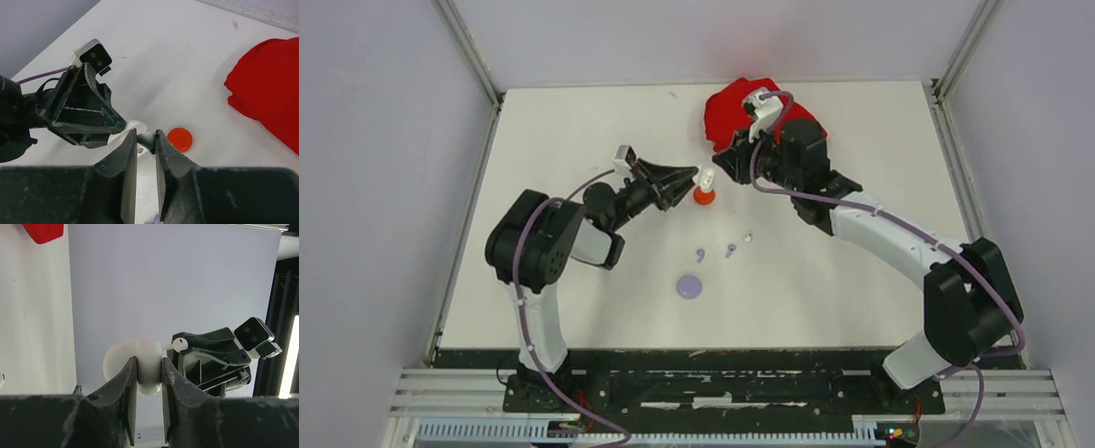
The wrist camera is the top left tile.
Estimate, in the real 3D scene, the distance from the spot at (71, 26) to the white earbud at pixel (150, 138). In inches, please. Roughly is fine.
Roughly 24 inches.

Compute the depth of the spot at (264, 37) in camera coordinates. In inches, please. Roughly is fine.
16 inches.

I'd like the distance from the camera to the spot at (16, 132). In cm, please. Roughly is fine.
The spot at (16, 132) sits about 26 centimetres away.

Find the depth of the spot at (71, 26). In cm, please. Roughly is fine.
Somewhere near 61 centimetres.

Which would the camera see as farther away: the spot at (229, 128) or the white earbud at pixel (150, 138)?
My answer is the spot at (229, 128).

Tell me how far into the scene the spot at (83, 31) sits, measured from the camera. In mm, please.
It's 579 millimetres away.

